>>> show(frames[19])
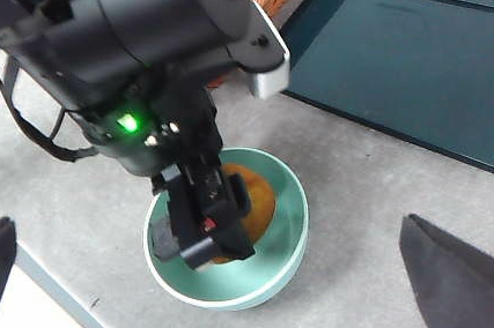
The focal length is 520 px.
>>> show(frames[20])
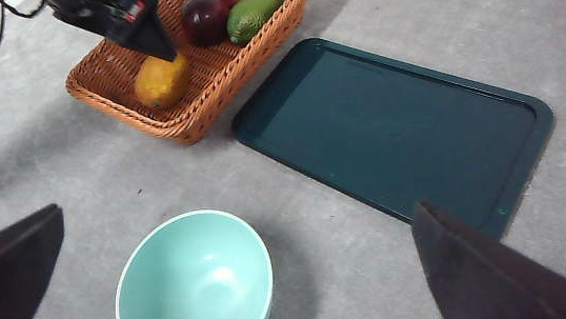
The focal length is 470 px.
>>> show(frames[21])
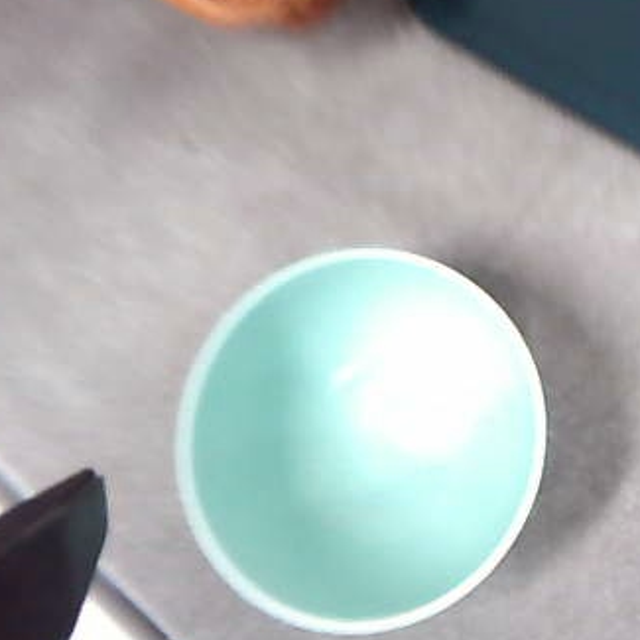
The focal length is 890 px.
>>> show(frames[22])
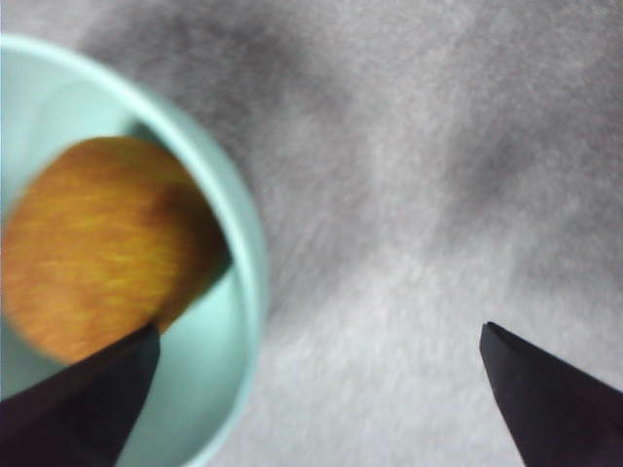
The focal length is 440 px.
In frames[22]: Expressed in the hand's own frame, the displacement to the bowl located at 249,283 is 1 in left, 1 in up and 1 in back.
